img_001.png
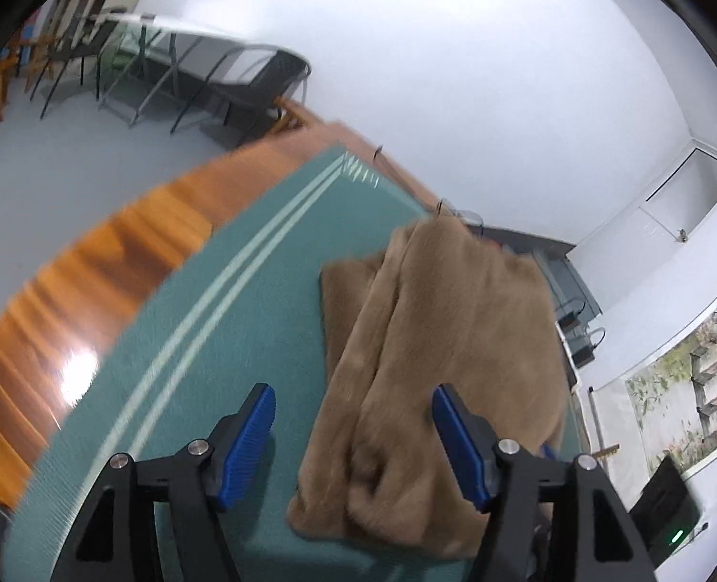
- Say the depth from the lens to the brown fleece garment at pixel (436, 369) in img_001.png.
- around 15.8 centimetres
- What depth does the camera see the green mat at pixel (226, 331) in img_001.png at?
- around 16.0 centimetres
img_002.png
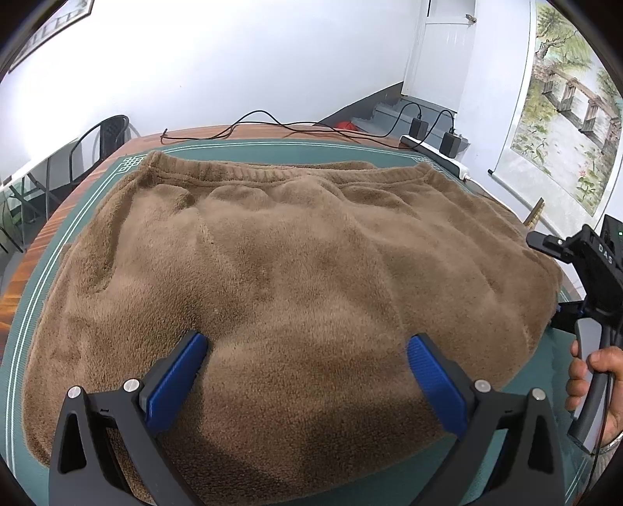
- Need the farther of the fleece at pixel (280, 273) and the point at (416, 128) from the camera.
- the point at (416, 128)
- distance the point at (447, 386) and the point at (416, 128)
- around 76.3 centimetres
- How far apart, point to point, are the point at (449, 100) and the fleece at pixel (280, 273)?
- around 201.0 centimetres
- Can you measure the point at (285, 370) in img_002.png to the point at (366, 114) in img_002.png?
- around 229.4 centimetres
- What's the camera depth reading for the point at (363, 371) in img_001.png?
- around 15.6 centimetres
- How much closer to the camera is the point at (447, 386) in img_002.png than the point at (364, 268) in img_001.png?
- 15.8 centimetres
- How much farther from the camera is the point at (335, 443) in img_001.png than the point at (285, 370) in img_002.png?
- 4.0 centimetres
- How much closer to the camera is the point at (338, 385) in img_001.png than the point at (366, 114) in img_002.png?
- 165.9 centimetres
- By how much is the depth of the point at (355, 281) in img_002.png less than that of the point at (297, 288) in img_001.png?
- 9.0 centimetres
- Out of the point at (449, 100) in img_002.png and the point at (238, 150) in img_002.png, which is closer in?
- the point at (238, 150) in img_002.png
